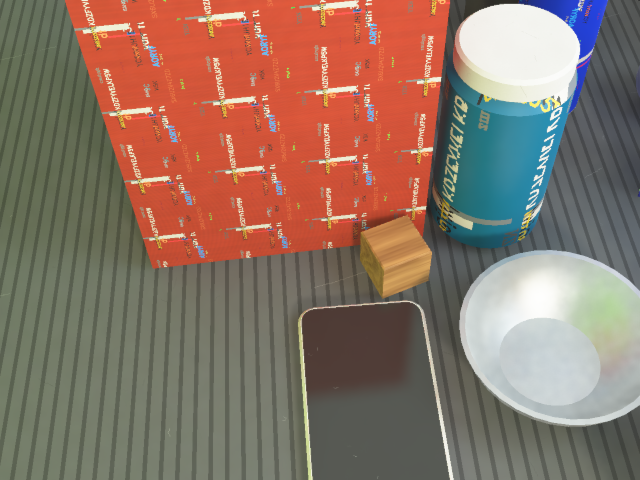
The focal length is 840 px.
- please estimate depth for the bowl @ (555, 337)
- 47.3 centimetres.
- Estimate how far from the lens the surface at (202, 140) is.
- 43.1 centimetres.
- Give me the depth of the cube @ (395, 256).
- 47.7 centimetres.
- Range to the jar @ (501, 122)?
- 42.5 centimetres.
